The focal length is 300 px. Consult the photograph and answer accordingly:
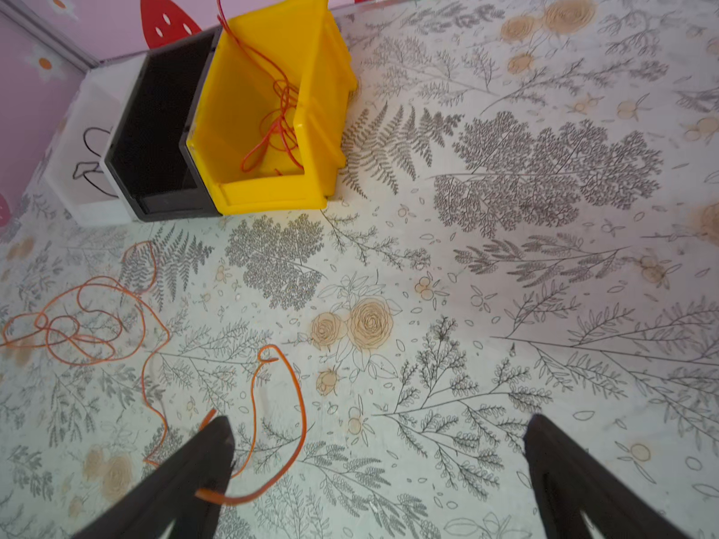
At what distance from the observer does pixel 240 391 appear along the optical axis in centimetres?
27.9

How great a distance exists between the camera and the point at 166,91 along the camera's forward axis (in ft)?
1.231

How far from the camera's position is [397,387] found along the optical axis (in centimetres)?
22.4

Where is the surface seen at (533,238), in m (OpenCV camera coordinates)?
(0.127, -0.021, 0.211)

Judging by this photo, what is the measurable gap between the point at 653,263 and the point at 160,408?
42.3 centimetres

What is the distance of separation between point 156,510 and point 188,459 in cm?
1.2

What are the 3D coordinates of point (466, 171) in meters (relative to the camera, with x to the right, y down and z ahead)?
(0.091, -0.078, 0.248)

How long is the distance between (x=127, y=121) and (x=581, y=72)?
0.443m

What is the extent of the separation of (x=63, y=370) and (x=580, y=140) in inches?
23.17

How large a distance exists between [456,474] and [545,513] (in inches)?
5.02

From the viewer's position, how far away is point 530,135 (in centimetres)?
23.3

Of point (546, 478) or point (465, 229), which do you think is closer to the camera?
point (546, 478)

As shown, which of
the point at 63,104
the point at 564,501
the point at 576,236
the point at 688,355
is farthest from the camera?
the point at 63,104

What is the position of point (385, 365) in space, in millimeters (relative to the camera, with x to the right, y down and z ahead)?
(21, 69, 232)

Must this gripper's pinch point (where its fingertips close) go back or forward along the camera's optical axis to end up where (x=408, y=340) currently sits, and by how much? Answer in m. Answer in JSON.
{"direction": "forward", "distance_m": 0.134}

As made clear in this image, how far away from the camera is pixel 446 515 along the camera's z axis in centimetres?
19.0

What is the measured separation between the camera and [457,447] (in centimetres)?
19.8

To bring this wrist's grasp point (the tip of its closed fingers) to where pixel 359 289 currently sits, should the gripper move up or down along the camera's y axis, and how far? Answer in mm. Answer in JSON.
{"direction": "up", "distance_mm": 33}

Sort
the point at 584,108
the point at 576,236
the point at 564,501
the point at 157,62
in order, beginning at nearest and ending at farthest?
the point at 564,501 < the point at 576,236 < the point at 584,108 < the point at 157,62

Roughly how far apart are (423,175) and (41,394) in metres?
0.510

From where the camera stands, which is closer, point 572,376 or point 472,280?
point 572,376

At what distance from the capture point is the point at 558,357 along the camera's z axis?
18.7 centimetres

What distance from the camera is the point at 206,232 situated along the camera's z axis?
35.8 centimetres

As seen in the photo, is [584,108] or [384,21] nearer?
[584,108]

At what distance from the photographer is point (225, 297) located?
317 mm

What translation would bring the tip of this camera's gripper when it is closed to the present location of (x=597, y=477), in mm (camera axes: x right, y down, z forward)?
(48, -5, -30)

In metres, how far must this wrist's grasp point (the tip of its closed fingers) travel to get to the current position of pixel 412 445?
0.135
